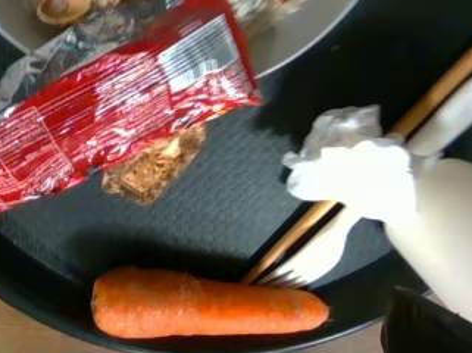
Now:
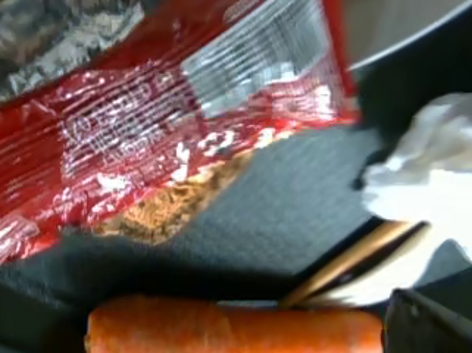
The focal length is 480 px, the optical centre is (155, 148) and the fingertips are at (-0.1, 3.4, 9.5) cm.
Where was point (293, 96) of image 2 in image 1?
[220, 82]
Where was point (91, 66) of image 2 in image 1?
[113, 52]
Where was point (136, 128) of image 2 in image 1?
[135, 91]
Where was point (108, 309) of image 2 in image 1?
[109, 274]
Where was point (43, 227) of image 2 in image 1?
[76, 167]
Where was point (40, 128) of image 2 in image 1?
[85, 87]
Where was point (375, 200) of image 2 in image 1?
[297, 186]
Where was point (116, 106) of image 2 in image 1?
[125, 77]
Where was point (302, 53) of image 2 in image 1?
[222, 56]
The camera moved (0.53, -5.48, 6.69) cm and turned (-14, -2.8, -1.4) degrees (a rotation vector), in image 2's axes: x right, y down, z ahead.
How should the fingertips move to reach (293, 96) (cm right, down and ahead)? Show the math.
Same point in image 1: (220, 82)
Lens distortion: small
With the camera's turn undone = (220, 82) rotated by (14, 2.8, 1.4) degrees = (253, -43)
Parallax in y = -43 - 96 = -139 px
Pixels from centre = -43 - 148 = -191 px
Depth = (focal length · move down - pixels from centre · move ahead) / parallax = (480 · (-5.48) - (-191) · 6.69) / (-139) = (-2630.4 - (-1277.79)) / (-139) = -1352.61 / (-139) = 9.7 cm
Right of the camera = (x - centre x) · depth / focal length = (293 - 155) · 9.7 / 480 = 2.8 cm
Down from the camera = (y - centre y) · depth / focal length = (96 - 148) · 9.7 / 480 = -1.1 cm
From the fingertips = (right, down, depth) - fingertips = (2.8, -1.1, 9.7) - (-0.1, 3.4, 9.5) = (2.9, -4.5, 0.2) cm
Would the fingertips close on that exact spot? no
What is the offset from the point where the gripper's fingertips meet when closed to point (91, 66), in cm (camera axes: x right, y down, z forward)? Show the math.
Same point in image 1: (113, 52)
Lens distortion: small
With the camera's turn undone = (113, 52) rotated by (14, 2.8, 1.4) degrees = (138, -79)
Parallax in y = -79 - 66 = -145 px
Pixels from centre = -79 - 148 = -227 px
Depth = (focal length · move down - pixels from centre · move ahead) / parallax = (480 · (-5.48) - (-227) · 6.69) / (-145) = (-2630.4 - (-1518.63)) / (-145) = -1111.77 / (-145) = 7.7 cm
Right of the camera = (x - centre x) · depth / focal length = (91 - 155) · 7.7 / 480 = -1.0 cm
Down from the camera = (y - centre y) · depth / focal length = (66 - 148) · 7.7 / 480 = -1.3 cm
From the fingertips = (right, down, depth) - fingertips = (-1.0, -1.3, 7.7) - (-0.1, 3.4, 9.5) = (-0.9, -4.7, -1.8) cm
Would the fingertips close on that exact spot? no
